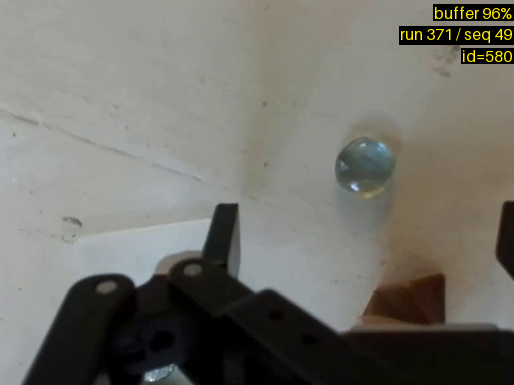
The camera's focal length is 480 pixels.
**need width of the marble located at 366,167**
20 mm.

